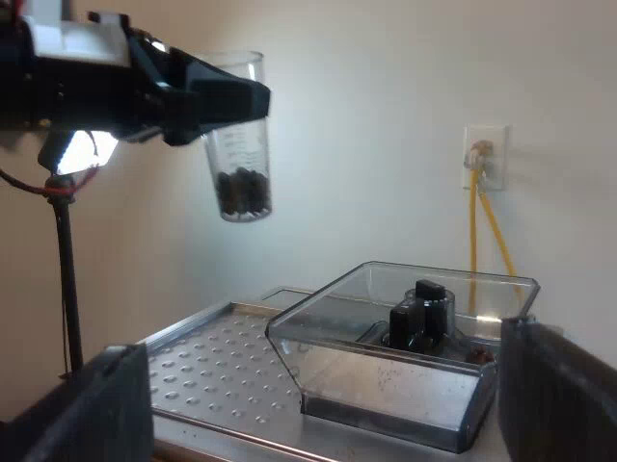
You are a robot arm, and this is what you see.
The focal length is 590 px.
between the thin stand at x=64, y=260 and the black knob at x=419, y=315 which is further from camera thin stand
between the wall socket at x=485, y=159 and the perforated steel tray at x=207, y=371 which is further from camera wall socket
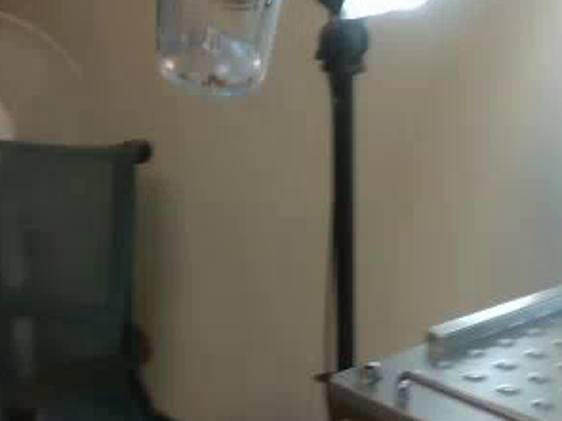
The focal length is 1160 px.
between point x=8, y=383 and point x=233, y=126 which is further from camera point x=233, y=126
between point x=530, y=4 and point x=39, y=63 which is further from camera point x=39, y=63
